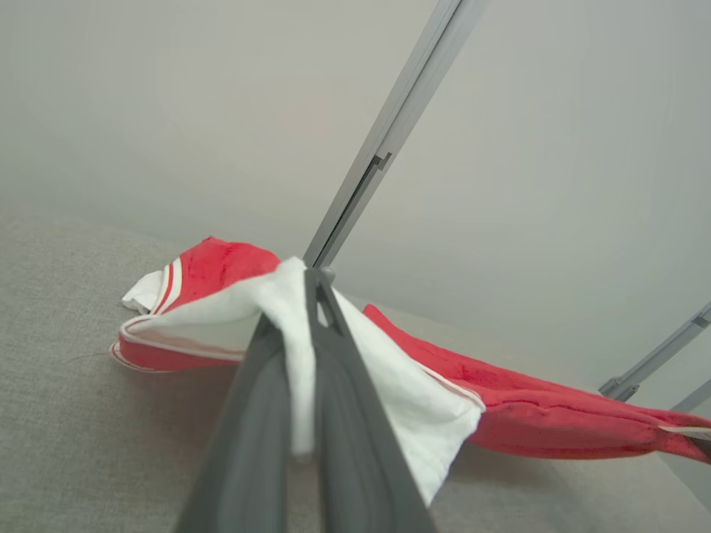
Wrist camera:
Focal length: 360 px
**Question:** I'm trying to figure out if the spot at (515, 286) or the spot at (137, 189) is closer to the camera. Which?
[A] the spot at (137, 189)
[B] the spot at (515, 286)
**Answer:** [A]

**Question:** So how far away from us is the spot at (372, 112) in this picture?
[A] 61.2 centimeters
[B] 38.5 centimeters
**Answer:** [A]

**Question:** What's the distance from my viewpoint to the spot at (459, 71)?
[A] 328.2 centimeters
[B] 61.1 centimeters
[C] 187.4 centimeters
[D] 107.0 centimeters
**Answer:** [B]

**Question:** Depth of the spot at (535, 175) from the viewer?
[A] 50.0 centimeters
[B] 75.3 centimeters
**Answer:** [B]

